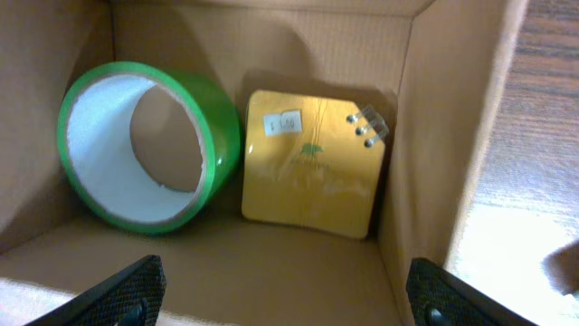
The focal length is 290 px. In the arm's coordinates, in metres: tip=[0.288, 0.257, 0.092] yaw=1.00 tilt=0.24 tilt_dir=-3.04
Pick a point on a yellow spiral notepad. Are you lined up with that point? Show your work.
Yellow spiral notepad: at (314, 144)
Where the gripper would land: (309, 185)
Offset right in the picture ≈ 0.002 m
Offset up in the picture ≈ 0.026 m
Picture right, in the arm's axes = (cos(yaw), sin(yaw)) = (cos(1.00), sin(1.00)) = (0.540, 0.841)
Picture up, in the arm's axes = (-sin(yaw), cos(yaw)) = (-0.841, 0.540)
Move = offset right * picture right + offset up * picture up = 0.002 * (0.540, 0.841) + 0.026 * (-0.841, 0.540) = (-0.021, 0.016) m
Goal = tip + move = (0.288, 0.257) + (-0.021, 0.016) = (0.267, 0.273) m
Length of the move = sqrt((-0.021)^2 + 0.016^2) = 0.026 m
Lined up (within 0.02 m)? 0.026 >= 0.02, so no
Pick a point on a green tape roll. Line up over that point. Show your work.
Green tape roll: at (146, 207)
Where the gripper would land: (309, 185)
Offset right in the picture ≈ -0.097 m
Offset up in the picture ≈ -0.012 m
Picture right, in the arm's axes = (cos(yaw), sin(yaw)) = (cos(1.00), sin(1.00)) = (0.540, 0.841)
Picture up, in the arm's axes = (-sin(yaw), cos(yaw)) = (-0.841, 0.540)
Move = offset right * picture right + offset up * picture up = -0.097 * (0.540, 0.841) + (-0.012) * (-0.841, 0.540) = (-0.042, -0.088) m
Goal = tip + move = (0.288, 0.257) + (-0.042, -0.088) = (0.246, 0.169) m
Length of the move = sqrt((-0.042)^2 + (-0.088)^2) = 0.098 m
Already lined up (within 0.02 m)? 0.098 >= 0.02, so no
